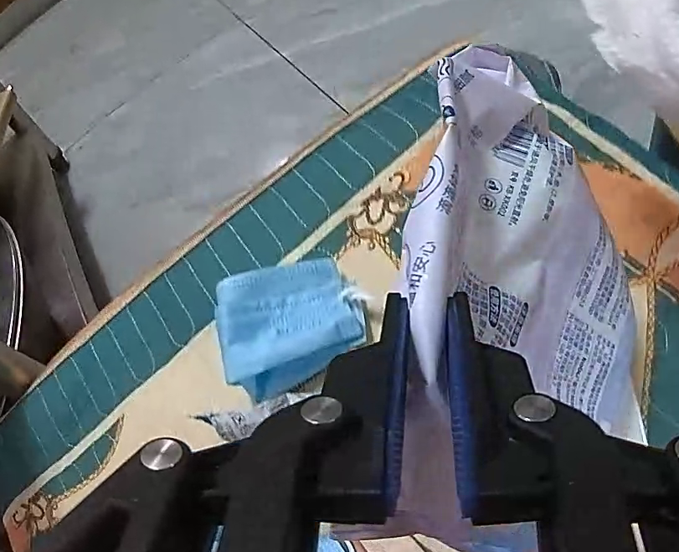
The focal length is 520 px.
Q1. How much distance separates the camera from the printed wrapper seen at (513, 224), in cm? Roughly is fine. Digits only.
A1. 14

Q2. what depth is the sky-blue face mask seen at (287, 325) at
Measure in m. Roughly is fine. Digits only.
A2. 0.27

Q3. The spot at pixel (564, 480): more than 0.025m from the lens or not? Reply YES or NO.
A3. YES

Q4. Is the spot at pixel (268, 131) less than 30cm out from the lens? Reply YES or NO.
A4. NO

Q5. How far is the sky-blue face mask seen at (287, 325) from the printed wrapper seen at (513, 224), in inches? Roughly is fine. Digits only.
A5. 6

